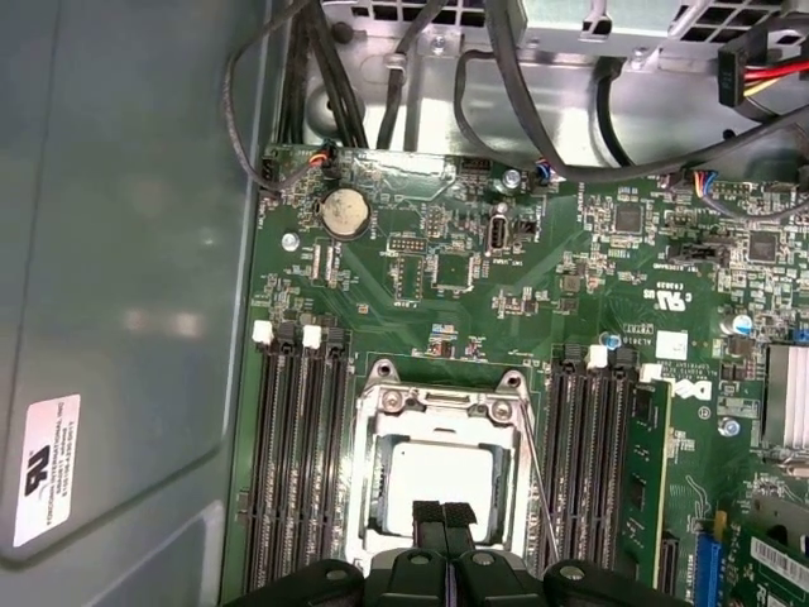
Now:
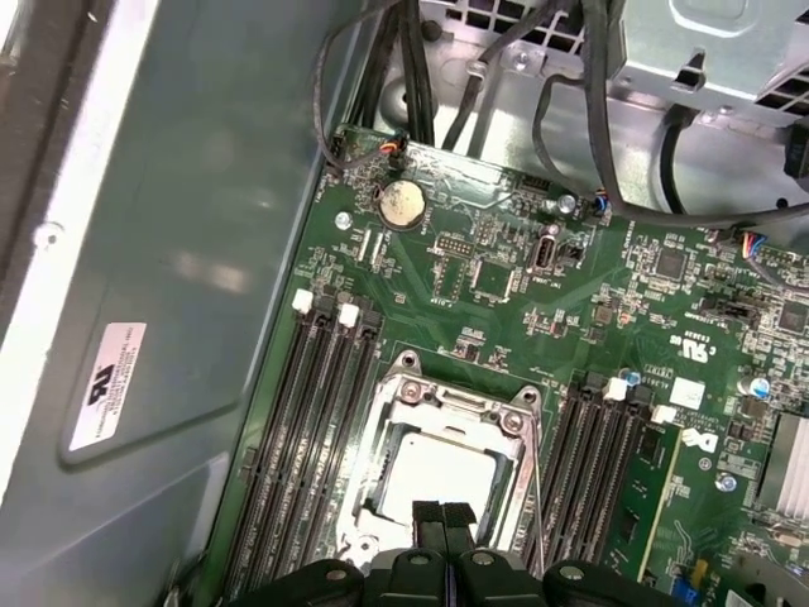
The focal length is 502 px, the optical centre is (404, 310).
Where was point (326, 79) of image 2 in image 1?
[240, 102]
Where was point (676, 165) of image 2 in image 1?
[615, 117]
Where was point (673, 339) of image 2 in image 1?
[646, 293]
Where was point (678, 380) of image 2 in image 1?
[659, 333]
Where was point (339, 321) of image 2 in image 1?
[304, 345]
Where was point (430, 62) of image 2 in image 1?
[347, 64]
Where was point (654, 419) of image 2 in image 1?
[641, 379]
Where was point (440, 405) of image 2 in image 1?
[424, 408]
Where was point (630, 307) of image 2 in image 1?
[596, 270]
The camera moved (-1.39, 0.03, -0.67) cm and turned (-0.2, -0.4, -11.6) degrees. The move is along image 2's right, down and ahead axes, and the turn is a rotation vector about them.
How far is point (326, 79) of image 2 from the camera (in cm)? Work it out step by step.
In image 1: (240, 102)
Lens distortion: small
Corrected for the turn = (240, 102) rotated by (0.2, 0.4, 11.6) degrees = (289, 72)
Disparity in x = 289 - 326 = -37 px
Pixels from centre = 289 - 404 = -115 px
Depth = (focal length × move right - pixels from centre × move ahead) / disparity = (502 × (-1.39) - (-115) × (-0.67)) / (-37) = (-697.78 - 77.05) / (-37) = -774.83 / (-37) = 20.9 cm
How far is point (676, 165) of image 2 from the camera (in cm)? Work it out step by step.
In image 1: (615, 117)
Lens distortion: small
Corrected for the turn = (615, 117) rotated by (0.2, 0.4, 11.6) degrees = (654, 161)
Disparity in x = 654 - 676 = -22 px
Pixels from centre = 654 - 404 = 250 px
Depth = (focal length × move right - pixels from centre × move ahead) / disparity = (502 × (-1.39) - 250 × (-0.67)) / (-22) = (-697.78 - (-167.5)) / (-22) = -530.28 / (-22) = 24.1 cm
